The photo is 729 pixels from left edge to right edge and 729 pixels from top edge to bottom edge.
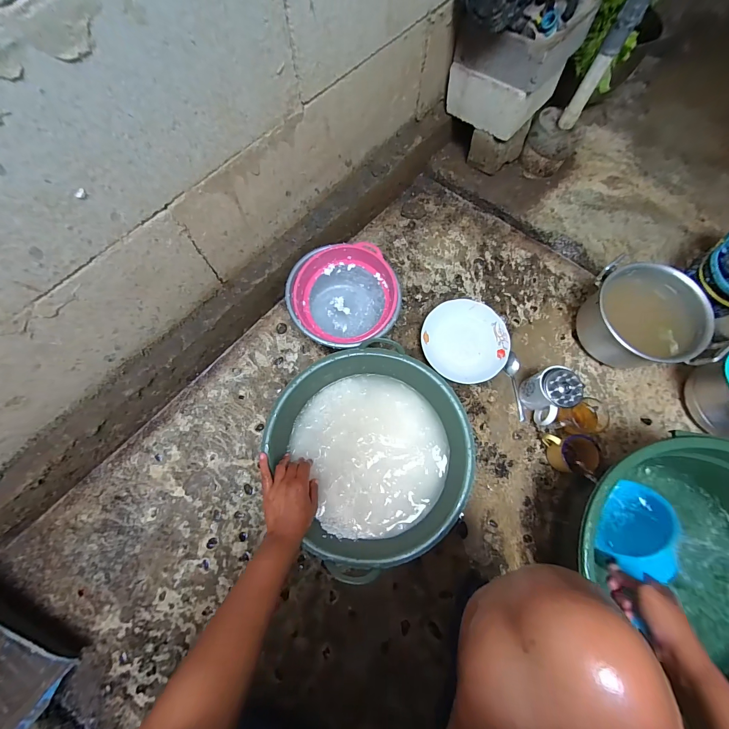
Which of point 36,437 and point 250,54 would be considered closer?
point 250,54

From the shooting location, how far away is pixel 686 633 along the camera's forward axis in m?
0.38

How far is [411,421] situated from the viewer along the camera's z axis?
2.051 ft

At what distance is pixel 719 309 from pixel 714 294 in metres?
0.04

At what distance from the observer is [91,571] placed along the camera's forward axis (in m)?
0.59

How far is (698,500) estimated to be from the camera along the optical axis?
23.47 inches

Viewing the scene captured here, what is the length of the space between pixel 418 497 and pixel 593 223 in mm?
803

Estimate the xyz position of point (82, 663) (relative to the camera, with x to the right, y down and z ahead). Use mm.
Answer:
(-487, 515, 547)

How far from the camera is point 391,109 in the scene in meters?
0.67

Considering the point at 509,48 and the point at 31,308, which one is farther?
the point at 509,48

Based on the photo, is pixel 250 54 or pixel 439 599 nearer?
pixel 250 54

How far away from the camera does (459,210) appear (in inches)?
33.31

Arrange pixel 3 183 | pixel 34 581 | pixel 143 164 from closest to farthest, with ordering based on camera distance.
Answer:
pixel 3 183, pixel 143 164, pixel 34 581

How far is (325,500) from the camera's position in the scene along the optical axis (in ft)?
1.88

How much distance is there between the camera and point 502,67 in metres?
0.64

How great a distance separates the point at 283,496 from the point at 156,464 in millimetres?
332

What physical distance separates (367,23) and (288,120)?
19.0 centimetres

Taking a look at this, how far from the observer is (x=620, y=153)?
875 mm

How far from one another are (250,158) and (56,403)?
19.63 inches

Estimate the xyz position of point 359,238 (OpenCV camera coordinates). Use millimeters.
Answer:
(-13, -322, 808)

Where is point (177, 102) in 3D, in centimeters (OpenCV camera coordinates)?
(-22.0, -30.8, 37.3)

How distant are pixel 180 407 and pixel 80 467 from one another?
0.646 ft

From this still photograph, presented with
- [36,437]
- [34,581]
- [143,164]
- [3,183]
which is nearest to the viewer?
[3,183]
